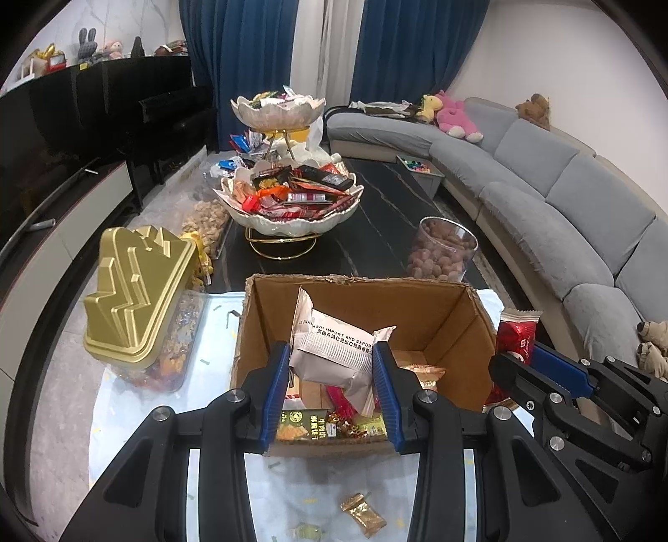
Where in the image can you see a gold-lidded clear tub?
(138, 309)

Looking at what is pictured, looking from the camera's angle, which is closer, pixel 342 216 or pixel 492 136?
pixel 342 216

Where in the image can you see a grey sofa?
(564,196)

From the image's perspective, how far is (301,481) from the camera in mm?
226

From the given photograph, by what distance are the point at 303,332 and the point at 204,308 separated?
0.326 metres

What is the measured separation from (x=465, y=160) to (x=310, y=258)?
1.300m

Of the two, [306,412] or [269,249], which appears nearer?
[306,412]

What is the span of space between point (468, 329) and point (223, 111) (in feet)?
8.438

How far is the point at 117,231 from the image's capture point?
21.0 centimetres

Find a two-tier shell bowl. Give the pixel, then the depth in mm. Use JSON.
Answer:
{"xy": [292, 209], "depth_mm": 424}

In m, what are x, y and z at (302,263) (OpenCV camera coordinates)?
(-0.053, -0.037, 0.483)

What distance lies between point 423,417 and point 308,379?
0.062 meters

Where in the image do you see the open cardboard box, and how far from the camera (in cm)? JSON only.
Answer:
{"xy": [468, 334], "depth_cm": 25.5}

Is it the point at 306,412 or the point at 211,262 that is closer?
the point at 306,412

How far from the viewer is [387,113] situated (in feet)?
5.413

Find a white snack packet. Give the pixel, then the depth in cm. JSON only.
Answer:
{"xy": [334, 346], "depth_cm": 11.6}

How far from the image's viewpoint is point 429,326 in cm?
30.5

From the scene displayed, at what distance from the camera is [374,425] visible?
264mm

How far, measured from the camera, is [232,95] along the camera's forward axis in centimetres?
175.3

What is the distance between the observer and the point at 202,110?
1659 mm

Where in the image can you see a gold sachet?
[363, 515]

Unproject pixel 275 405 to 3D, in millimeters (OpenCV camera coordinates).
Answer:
(-20, 44, 84)

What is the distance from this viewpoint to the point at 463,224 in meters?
1.447
